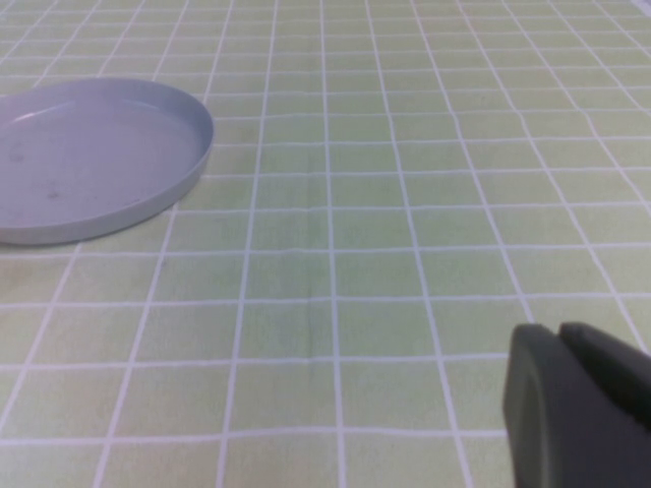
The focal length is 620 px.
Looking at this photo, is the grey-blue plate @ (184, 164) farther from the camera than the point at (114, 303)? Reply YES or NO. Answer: YES
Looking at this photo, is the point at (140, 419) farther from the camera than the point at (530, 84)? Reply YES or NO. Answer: NO
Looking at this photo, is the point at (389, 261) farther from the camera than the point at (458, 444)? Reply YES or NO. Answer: YES
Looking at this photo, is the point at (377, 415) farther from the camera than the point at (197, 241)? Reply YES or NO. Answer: NO
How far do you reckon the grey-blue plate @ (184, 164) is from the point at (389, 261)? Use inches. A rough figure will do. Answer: About 7 inches
